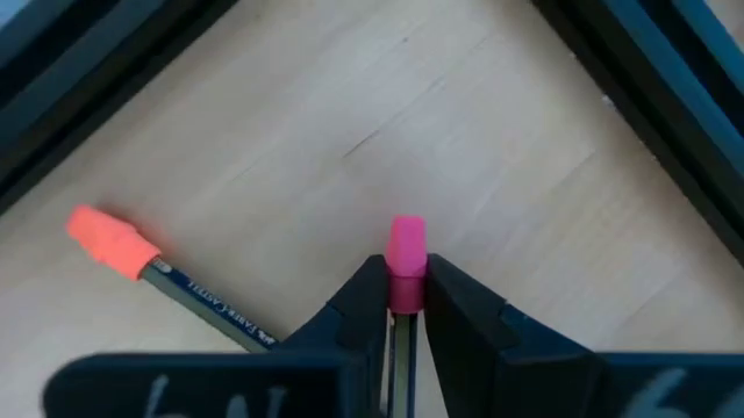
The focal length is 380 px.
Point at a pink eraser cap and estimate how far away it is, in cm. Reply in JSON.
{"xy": [109, 238], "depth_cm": 10.3}
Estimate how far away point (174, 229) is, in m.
0.109
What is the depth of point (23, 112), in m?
0.088
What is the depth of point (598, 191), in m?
0.112
